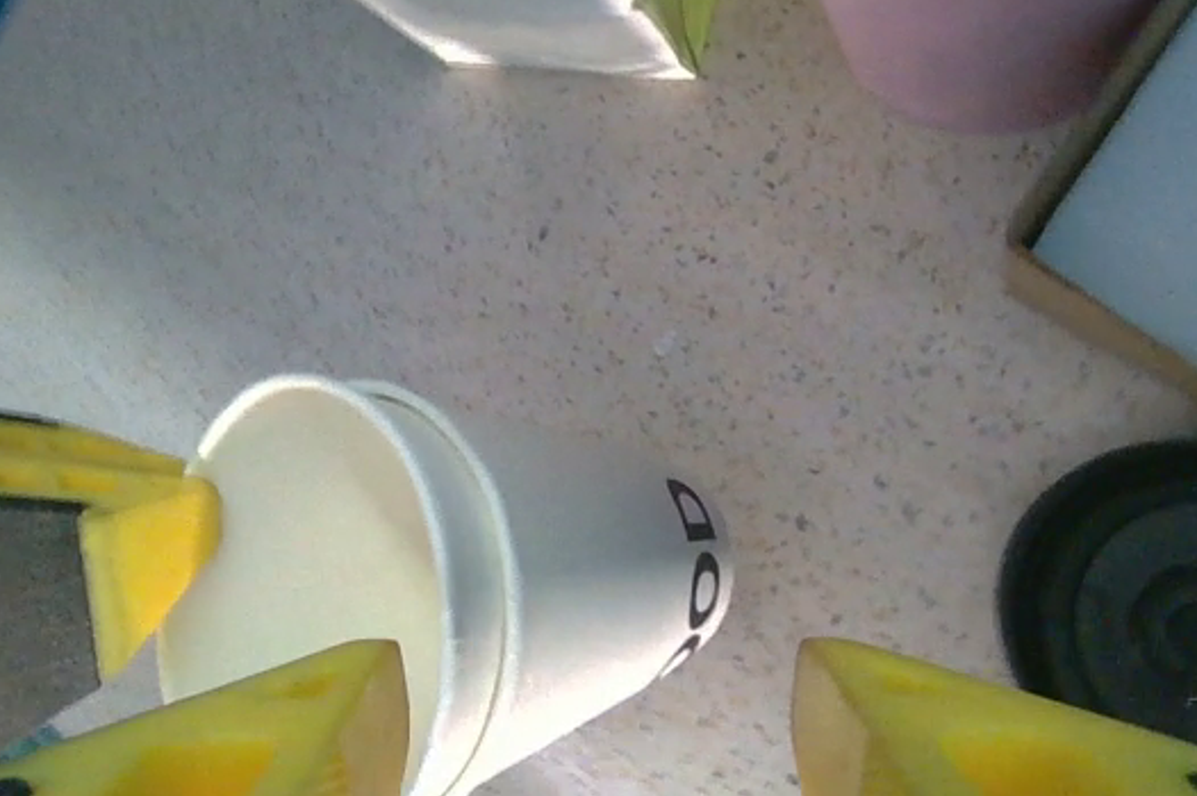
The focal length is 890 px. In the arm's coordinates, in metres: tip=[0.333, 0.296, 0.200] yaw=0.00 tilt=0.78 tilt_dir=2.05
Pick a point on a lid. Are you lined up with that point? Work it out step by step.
Lid: pixel (1175, 576)
Where the gripper would land if it went straight down: (867, 594)
Error right in the picture ≈ 0.074 m
Error up in the picture ≈ 0.006 m
Picture right, in the arm's axes = (cos(yaw), sin(yaw)) = (cos(0.00), sin(0.00)) = (1.000, 0.000)
Picture up, in the arm's axes = (-sin(yaw), cos(yaw)) = (0.000, 1.000)
Move = error right × picture right + error up × picture up = 0.074 × (1.000, 0.000) + 0.006 × (0.000, 1.000) = (0.074, 0.006) m
New position = tip + move = (0.333, 0.296) + (0.074, 0.006) = (0.407, 0.302) m
Distance to move = √(0.074² + 0.006²) = 0.074 m
Lined up (within 0.02 m)? 0.074 ≥ 0.02, so no
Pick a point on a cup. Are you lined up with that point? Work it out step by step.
Cup: pixel (517, 585)
Where the gripper would land if it went straight down: (867, 594)
Error right in the picture ≈ -0.037 m
Error up in the picture ≈ 0.008 m
Picture right, in the arm's axes = (cos(yaw), sin(yaw)) = (cos(0.00), sin(0.00)) = (1.000, 0.000)
Picture up, in the arm's axes = (-sin(yaw), cos(yaw)) = (0.000, 1.000)
Move = error right × picture right + error up × picture up = -0.037 × (1.000, 0.000) + 0.008 × (0.000, 1.000) = (-0.037, 0.008) m
New position = tip + move = (0.333, 0.296) + (-0.037, 0.008) = (0.296, 0.304) m
Distance to move = √((-0.037)² + 0.008²) = 0.038 m
Lined up (within 0.02 m)? 0.038 ≥ 0.02, so no
